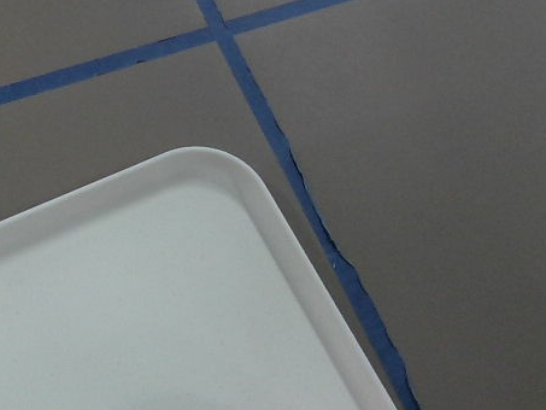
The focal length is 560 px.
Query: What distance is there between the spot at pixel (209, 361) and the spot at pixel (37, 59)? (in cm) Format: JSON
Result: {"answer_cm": 17.4}
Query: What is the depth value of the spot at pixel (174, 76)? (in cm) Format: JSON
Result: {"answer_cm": 29.0}
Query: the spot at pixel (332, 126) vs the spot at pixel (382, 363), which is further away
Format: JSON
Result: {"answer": "spot at pixel (332, 126)"}
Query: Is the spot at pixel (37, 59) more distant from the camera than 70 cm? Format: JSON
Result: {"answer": false}
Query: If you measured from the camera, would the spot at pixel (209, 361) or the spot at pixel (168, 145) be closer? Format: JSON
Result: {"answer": "spot at pixel (209, 361)"}
